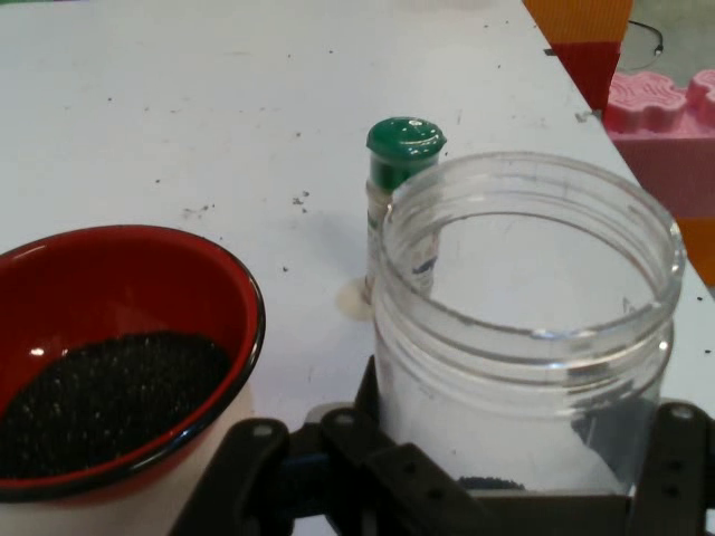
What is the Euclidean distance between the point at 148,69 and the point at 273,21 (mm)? 154 mm
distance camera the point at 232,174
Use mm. 491 mm
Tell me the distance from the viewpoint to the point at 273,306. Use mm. 384 mm
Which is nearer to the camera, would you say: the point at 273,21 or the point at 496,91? the point at 496,91
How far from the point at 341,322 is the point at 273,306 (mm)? 41 mm
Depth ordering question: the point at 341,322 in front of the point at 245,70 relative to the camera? yes
